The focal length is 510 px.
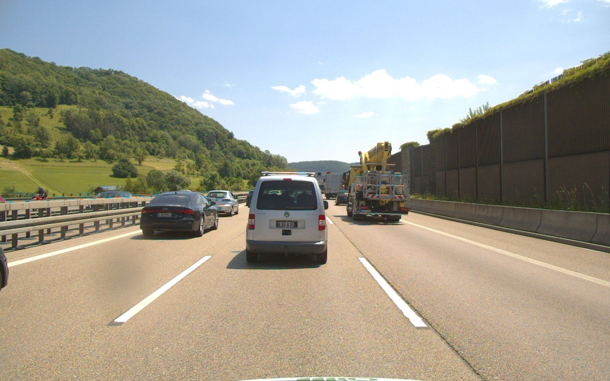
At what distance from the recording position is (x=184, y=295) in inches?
299

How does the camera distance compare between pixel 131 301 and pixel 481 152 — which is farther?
pixel 481 152

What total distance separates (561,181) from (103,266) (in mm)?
17879

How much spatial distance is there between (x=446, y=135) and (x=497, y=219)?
16.5m

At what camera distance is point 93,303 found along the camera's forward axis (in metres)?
7.02

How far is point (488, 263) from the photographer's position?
441 inches

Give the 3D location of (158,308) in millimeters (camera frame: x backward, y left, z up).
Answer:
(-6843, 2028, -1538)

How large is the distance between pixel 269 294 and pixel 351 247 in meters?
6.54

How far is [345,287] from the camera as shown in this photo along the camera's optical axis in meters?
8.14

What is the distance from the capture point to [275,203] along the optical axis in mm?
10327

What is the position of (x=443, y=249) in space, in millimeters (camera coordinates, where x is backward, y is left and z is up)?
(-13738, -3588, -1583)

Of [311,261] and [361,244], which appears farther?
[361,244]

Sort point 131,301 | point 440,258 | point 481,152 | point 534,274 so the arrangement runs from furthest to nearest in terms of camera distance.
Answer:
point 481,152, point 440,258, point 534,274, point 131,301

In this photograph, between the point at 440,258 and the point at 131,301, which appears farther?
the point at 440,258

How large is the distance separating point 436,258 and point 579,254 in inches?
155

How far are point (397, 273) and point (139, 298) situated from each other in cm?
466

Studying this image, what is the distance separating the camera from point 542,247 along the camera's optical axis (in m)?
14.4

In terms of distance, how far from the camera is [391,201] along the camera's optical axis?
84.1 feet

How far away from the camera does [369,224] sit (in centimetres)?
2329

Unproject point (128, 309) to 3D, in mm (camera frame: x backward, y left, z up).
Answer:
(-6669, 2357, -1514)

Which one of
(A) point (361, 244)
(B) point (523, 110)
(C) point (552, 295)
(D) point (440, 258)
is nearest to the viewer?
(C) point (552, 295)

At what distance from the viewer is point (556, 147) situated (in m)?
21.2

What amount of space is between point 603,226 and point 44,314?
1422 cm
